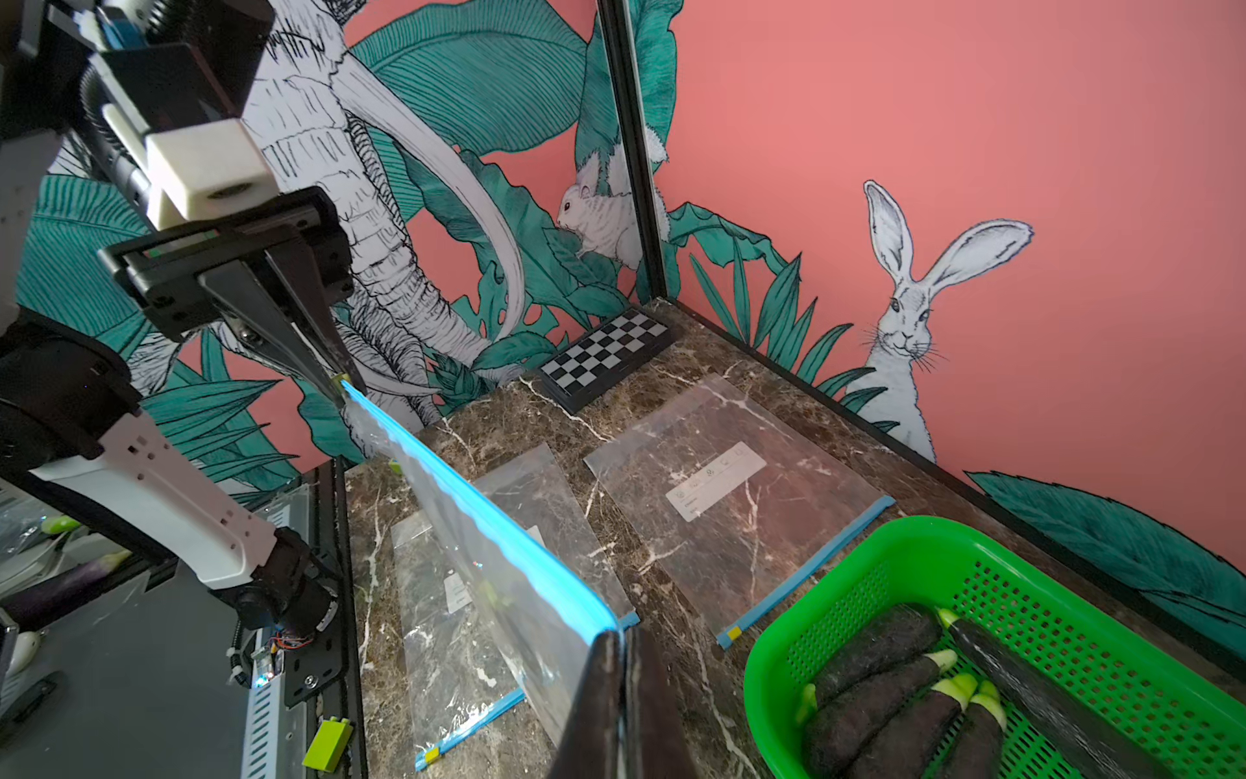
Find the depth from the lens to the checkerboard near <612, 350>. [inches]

Roughly 31.5 in.

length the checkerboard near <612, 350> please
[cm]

Approximately 24.0 cm.

